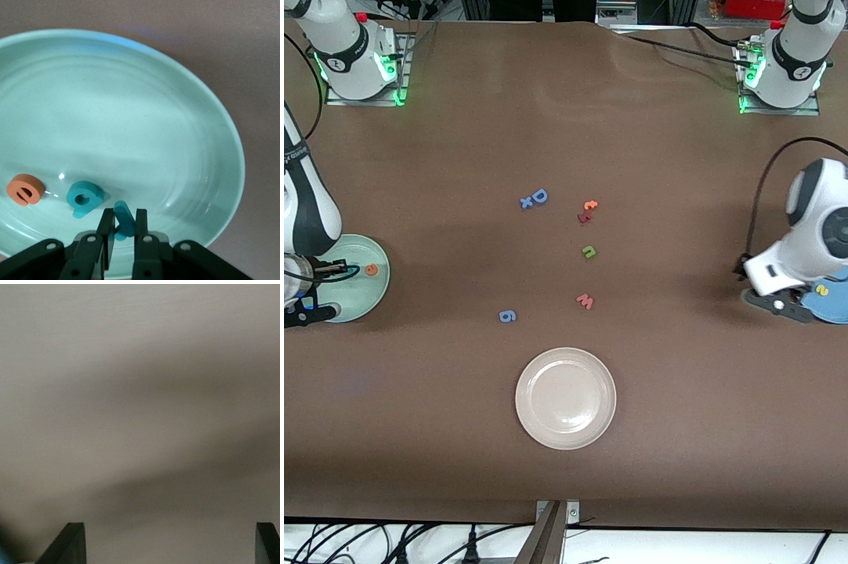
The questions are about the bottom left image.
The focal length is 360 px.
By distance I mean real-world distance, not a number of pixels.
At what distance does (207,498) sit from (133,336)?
4.01 inches

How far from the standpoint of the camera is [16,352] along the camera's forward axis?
0.202m

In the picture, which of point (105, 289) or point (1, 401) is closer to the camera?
point (105, 289)

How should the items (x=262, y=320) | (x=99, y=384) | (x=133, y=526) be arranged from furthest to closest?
(x=133, y=526), (x=99, y=384), (x=262, y=320)

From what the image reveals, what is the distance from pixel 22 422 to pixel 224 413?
4.42 inches

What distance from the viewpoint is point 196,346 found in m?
0.189

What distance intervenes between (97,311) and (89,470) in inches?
3.51

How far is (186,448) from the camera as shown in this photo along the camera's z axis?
20.6cm

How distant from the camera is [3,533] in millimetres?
233

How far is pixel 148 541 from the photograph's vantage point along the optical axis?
0.225 metres

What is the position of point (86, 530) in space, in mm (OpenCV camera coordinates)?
(-31, 63, 227)

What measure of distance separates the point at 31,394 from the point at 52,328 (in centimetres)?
3.8

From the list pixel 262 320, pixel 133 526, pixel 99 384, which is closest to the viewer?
pixel 262 320

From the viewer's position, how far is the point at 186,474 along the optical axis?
21.0cm

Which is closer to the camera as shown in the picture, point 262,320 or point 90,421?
point 262,320

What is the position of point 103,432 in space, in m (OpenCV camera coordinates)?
(-0.019, 0.004, 0.209)

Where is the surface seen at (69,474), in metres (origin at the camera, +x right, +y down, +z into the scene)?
(-0.040, 0.029, 0.218)

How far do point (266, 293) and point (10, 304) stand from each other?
0.437 ft

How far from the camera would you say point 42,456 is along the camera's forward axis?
217 millimetres

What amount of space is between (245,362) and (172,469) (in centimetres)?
7.3

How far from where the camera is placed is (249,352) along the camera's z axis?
0.612 ft

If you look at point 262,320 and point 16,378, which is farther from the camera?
point 16,378

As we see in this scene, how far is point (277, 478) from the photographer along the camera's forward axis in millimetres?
204
